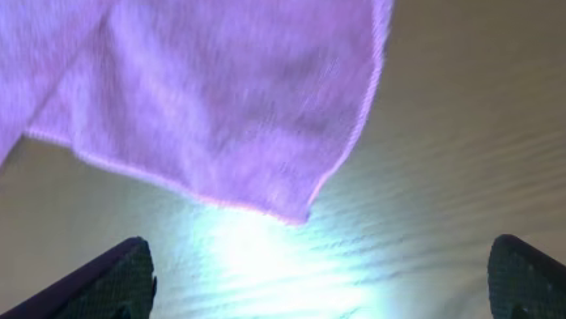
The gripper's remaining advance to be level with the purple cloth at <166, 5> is 5.7 in.
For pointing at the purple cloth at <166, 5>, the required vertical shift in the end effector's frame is up.
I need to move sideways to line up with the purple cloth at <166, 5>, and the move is 3.0 in to the left.
